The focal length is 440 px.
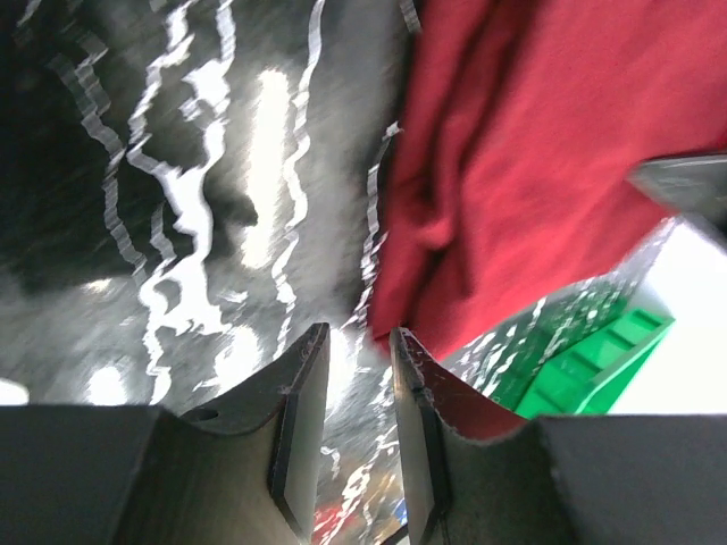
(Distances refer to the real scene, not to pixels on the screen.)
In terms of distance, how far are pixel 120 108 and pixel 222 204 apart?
39mm

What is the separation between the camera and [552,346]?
1.690 feet

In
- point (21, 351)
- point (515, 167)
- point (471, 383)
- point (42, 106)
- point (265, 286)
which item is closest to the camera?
point (42, 106)

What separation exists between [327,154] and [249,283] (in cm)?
5.3

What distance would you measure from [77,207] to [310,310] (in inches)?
3.92

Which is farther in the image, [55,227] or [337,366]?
[337,366]

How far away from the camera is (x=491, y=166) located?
0.184m

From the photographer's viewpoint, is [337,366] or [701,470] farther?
[337,366]

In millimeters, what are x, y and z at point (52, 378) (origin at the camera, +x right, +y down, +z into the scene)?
(-92, 30, 129)

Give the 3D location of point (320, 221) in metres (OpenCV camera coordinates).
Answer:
(-0.017, -0.021, 0.166)

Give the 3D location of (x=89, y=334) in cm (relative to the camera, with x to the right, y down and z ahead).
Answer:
(-8.1, 1.7, 12.9)

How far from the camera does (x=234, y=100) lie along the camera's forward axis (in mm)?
121

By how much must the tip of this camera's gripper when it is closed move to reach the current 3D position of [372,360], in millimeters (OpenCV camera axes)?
(6, 28, 100)

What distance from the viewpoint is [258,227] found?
0.488ft

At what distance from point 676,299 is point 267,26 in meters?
0.815

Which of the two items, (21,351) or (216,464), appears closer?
(216,464)

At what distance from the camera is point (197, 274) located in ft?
0.469

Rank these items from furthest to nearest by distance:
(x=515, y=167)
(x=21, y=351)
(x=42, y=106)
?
(x=515, y=167) > (x=21, y=351) > (x=42, y=106)

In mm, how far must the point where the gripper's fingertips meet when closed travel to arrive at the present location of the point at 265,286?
42

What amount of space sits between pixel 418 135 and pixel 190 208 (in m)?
0.089

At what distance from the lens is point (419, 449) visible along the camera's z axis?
71 mm

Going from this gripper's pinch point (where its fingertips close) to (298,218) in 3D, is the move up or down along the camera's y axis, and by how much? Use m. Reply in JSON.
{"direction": "up", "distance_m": 0.040}

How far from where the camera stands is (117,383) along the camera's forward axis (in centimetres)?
14.5

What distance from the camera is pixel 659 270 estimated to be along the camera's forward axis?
0.688 meters

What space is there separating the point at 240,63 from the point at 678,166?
0.288 m

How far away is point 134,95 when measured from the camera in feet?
0.342

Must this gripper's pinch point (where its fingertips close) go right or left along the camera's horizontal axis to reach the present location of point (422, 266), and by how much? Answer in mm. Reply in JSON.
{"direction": "right", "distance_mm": 29}
